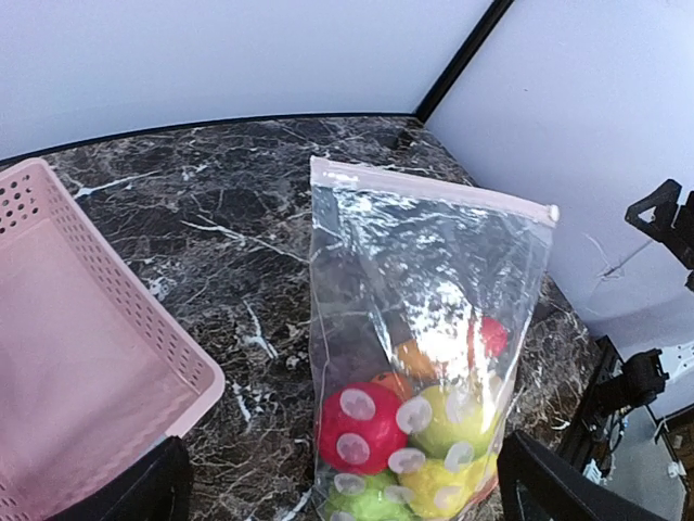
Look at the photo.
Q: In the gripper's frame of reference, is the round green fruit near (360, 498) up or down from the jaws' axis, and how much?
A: Down 20.6 cm.
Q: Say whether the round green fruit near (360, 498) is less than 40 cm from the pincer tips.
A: Yes.
